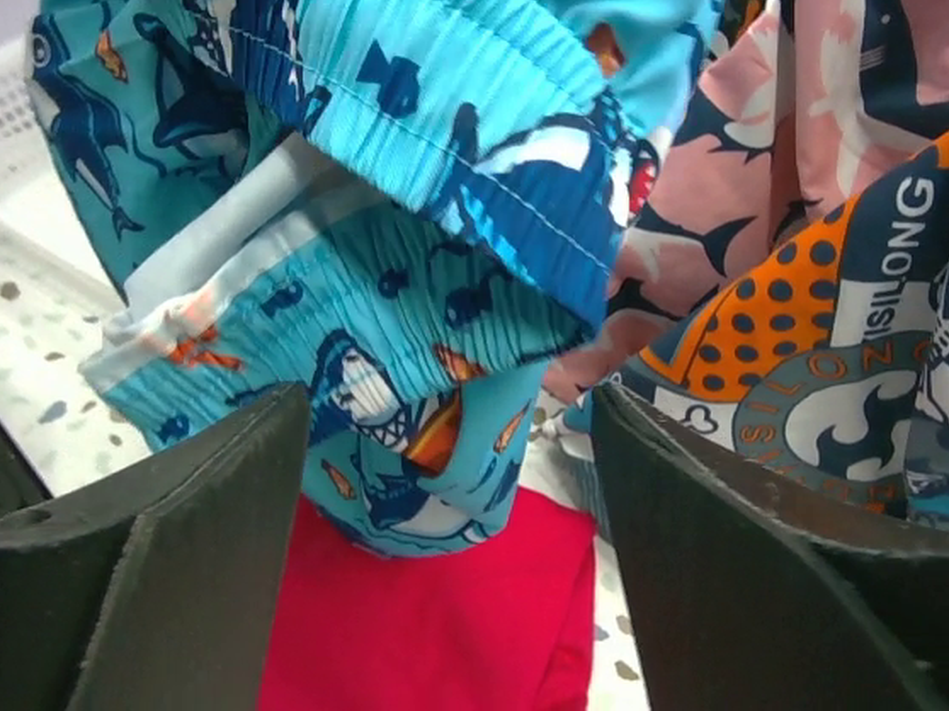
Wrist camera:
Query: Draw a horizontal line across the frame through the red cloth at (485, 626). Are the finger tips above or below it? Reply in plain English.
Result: The finger tips appear above the red cloth at (485, 626) in the frame.
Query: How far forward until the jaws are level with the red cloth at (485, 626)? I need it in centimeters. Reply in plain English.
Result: 4.0 centimeters in the pointing direction.
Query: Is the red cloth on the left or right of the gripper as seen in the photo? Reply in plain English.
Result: I'd say right.
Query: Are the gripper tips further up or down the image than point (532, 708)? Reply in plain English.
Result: The gripper tips are further up in the image.
